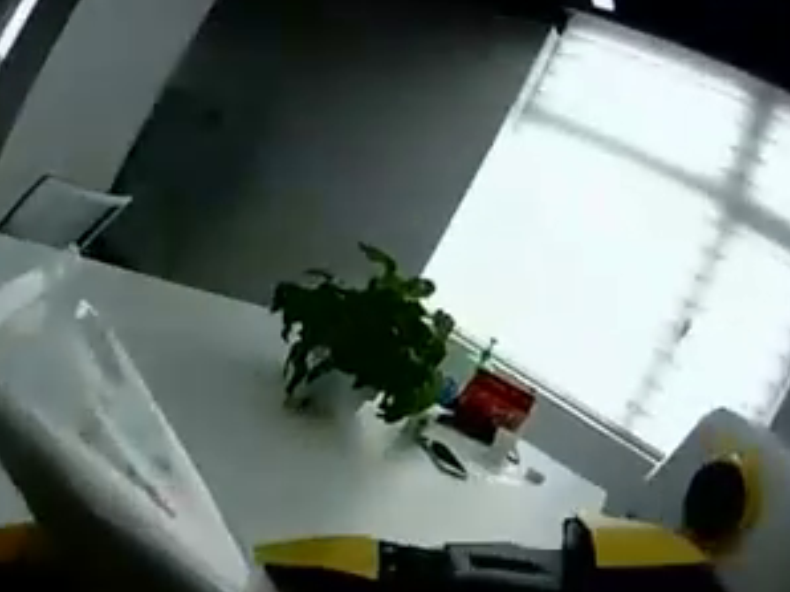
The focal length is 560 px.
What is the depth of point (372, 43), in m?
3.090
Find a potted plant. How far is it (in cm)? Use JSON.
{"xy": [372, 333], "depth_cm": 102.9}
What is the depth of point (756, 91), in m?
2.041
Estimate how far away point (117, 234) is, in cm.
370.9
